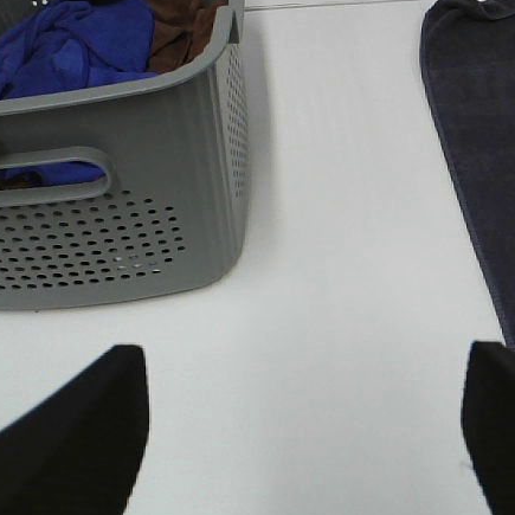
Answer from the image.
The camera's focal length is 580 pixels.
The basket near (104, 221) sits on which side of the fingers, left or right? Left, judging by the image.
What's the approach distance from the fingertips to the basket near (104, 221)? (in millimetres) Roughly 232 mm ahead of the tips.
